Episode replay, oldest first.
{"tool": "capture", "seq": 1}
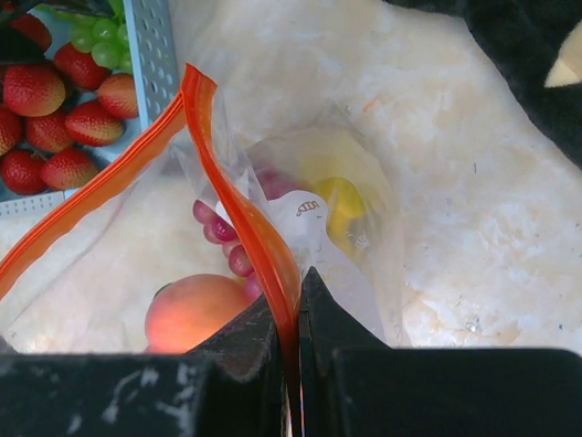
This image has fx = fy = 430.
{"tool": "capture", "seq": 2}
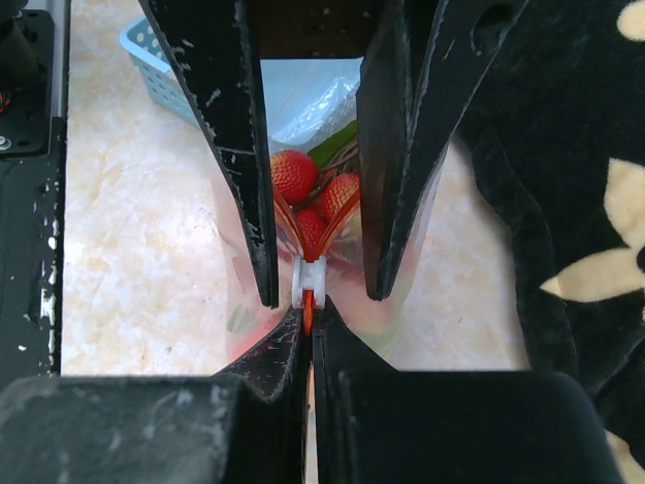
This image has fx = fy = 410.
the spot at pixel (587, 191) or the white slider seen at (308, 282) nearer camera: the white slider seen at (308, 282)
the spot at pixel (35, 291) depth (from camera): 348 mm
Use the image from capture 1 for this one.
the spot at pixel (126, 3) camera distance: 272 mm
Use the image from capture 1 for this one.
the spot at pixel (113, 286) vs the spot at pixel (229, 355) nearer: the spot at pixel (229, 355)
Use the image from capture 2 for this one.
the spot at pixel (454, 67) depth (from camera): 83 mm
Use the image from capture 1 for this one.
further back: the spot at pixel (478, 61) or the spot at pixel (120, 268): the spot at pixel (120, 268)
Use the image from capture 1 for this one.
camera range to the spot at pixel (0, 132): 307 mm
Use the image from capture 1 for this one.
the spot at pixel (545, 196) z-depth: 308 mm
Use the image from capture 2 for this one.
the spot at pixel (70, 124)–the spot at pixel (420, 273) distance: 397 mm
